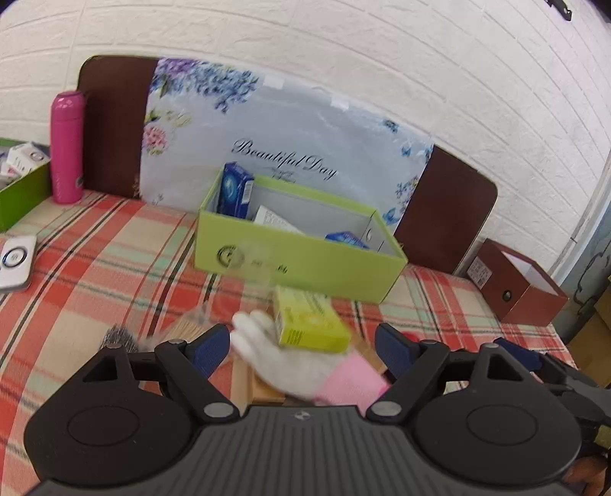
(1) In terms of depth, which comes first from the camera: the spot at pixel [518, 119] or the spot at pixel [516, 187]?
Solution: the spot at pixel [518, 119]
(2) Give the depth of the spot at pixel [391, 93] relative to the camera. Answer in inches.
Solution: roughly 16.0 inches
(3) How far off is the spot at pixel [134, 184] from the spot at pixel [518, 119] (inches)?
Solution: roughly 31.1 inches
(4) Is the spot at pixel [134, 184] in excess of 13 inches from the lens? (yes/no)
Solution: yes
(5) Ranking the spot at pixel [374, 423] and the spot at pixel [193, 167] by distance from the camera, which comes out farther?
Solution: the spot at pixel [193, 167]
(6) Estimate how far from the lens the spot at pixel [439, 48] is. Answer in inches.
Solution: roughly 13.8 inches
